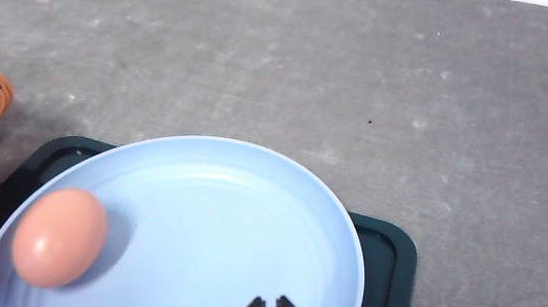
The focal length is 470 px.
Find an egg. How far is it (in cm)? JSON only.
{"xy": [59, 238], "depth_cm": 23.8}
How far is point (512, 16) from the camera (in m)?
0.526
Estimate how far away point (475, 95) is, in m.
0.418
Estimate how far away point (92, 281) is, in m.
0.263
